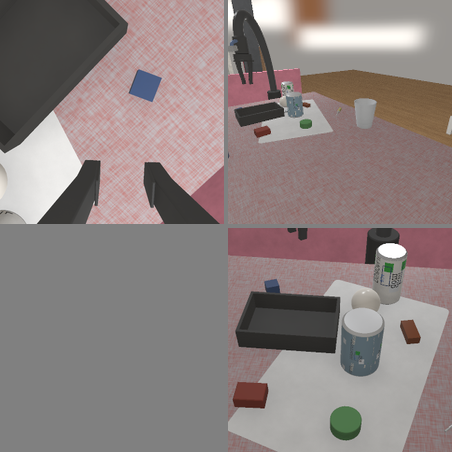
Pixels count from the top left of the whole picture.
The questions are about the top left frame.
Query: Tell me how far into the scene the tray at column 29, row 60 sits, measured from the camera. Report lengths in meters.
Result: 0.290 m.
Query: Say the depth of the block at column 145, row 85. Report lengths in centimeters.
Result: 27.0 cm.
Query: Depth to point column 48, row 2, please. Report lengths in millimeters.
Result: 282 mm.
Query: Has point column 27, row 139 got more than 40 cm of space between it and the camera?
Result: No.
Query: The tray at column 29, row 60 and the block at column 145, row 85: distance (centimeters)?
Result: 14.4 cm.
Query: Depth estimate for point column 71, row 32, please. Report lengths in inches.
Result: 11.2 in.
